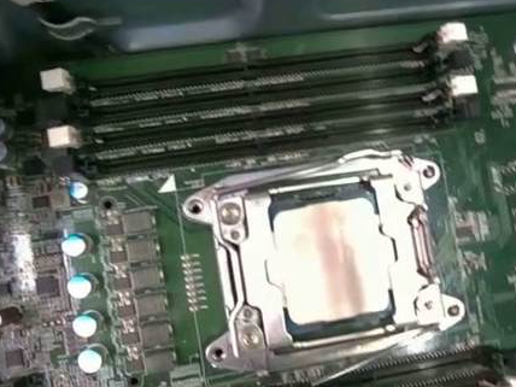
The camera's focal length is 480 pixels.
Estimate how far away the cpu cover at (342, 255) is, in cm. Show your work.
Physical size ≈ 8.2 cm
Endpoints: (220, 280), (428, 239)
Apparent size = sqrt((428 - 220)^2 + (280 - 239)^2) = 212 px
Depth = focal length * physical size / apparent size = 480 * 8.2 / 212 = 18.6 cm
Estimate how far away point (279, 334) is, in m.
0.18
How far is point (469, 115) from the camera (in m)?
0.18
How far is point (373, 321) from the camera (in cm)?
18.2
